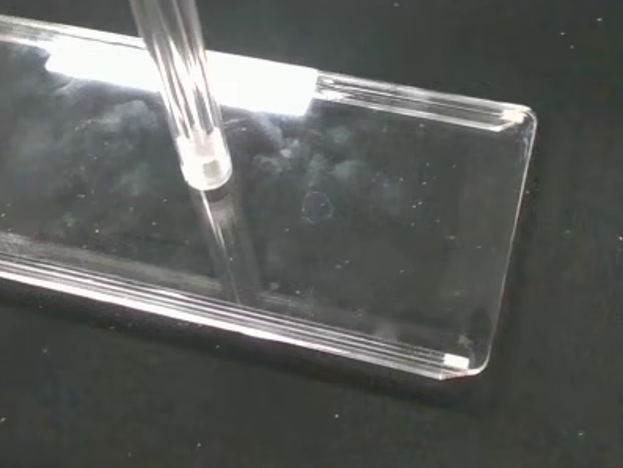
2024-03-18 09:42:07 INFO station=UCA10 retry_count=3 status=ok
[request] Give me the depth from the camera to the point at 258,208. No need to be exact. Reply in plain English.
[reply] 30 cm, roughly.
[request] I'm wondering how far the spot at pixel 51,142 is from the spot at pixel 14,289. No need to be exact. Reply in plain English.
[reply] Around 5 cm.
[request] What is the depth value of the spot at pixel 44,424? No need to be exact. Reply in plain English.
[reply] It's roughly 27 cm from the lens.
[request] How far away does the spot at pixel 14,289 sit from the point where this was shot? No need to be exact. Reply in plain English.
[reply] Roughly 30 cm.
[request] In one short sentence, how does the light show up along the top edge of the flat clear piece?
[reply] It makes a bright, washed-out white glare there.
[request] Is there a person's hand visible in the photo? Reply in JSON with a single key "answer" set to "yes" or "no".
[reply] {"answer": "no"}
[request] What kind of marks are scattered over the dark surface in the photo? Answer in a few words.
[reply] Tiny white specks
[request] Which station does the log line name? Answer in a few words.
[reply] UCA10
